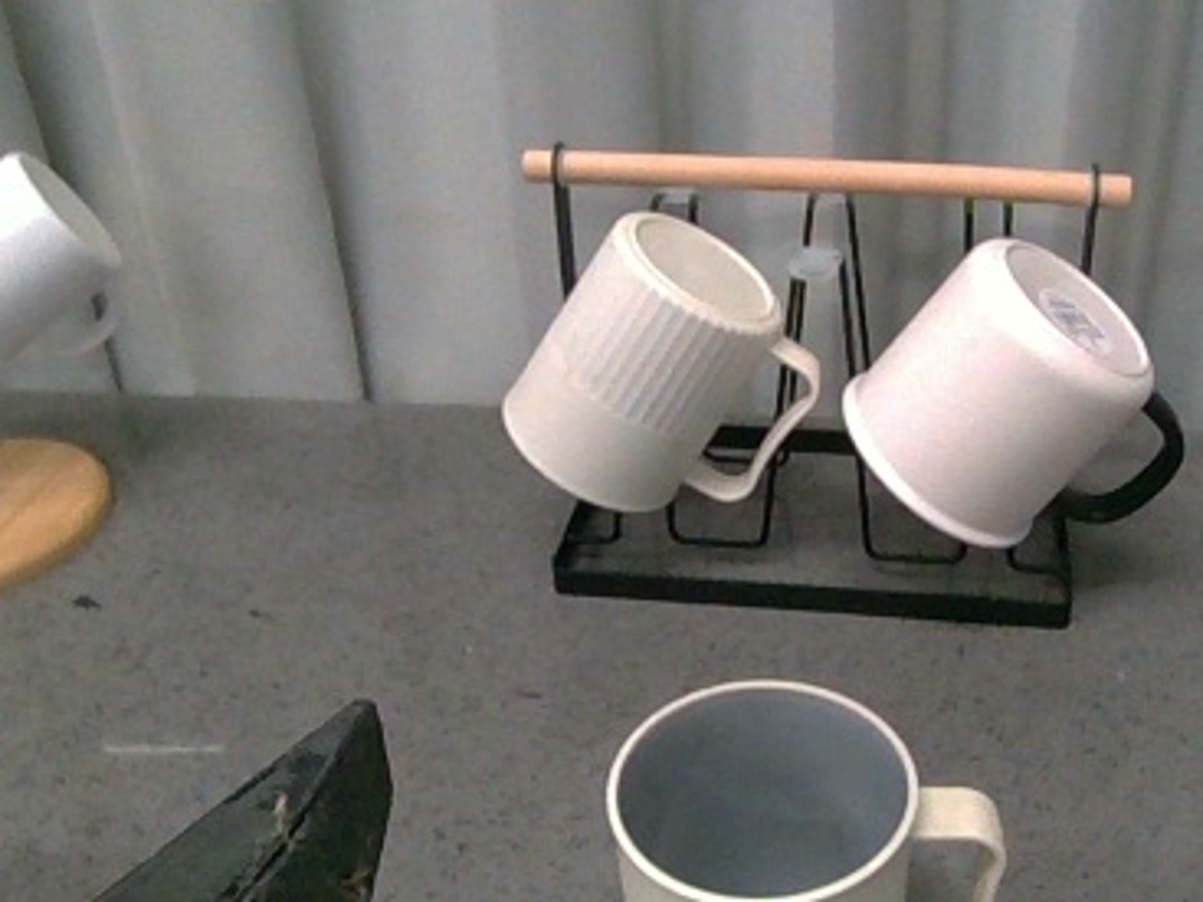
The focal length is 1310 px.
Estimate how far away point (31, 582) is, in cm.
57.9
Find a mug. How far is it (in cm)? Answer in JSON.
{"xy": [771, 805], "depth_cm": 40.7}
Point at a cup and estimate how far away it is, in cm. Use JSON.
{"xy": [647, 359], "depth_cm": 49.1}
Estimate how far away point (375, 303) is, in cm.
70.9
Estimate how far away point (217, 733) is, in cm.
49.8
